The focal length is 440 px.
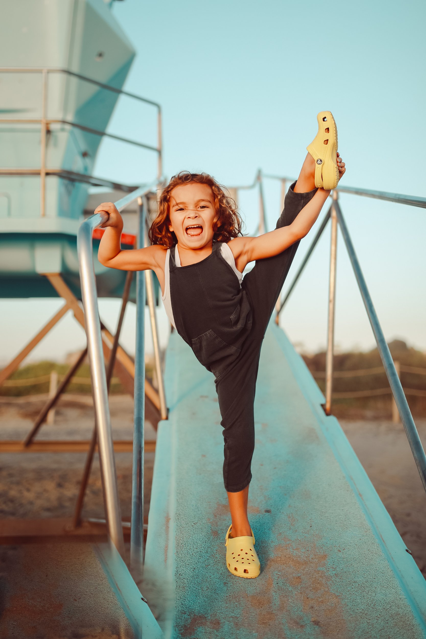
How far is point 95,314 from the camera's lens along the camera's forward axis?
2.22ft

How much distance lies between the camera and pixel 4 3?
313cm

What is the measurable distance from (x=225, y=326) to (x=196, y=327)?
71 millimetres

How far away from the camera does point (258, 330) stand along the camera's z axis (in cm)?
108

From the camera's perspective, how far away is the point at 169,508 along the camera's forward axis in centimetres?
115

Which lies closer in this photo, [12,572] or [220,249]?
[220,249]

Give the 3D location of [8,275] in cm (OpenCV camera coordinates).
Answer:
(-143, -30, 309)

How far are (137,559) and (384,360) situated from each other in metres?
0.75

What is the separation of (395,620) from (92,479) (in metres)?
3.86

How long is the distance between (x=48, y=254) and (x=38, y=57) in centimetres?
154

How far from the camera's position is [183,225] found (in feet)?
3.59

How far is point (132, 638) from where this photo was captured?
70 cm

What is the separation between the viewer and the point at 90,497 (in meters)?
3.70

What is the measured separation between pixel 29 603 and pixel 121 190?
2.52 metres

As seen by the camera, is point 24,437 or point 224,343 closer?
point 224,343

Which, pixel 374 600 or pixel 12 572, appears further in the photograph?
pixel 12 572

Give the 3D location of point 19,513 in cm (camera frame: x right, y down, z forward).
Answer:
(-141, 141, 323)

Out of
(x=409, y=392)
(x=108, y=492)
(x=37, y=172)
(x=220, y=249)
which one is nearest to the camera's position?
(x=108, y=492)

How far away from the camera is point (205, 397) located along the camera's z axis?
5.65 feet

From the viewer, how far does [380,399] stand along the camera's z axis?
30.8 feet

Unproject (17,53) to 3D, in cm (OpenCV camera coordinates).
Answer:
(-142, -193, 322)

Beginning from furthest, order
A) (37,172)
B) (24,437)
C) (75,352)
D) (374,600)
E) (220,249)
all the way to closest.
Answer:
(75,352)
(24,437)
(37,172)
(220,249)
(374,600)

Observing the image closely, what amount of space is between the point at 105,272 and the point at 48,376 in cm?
703
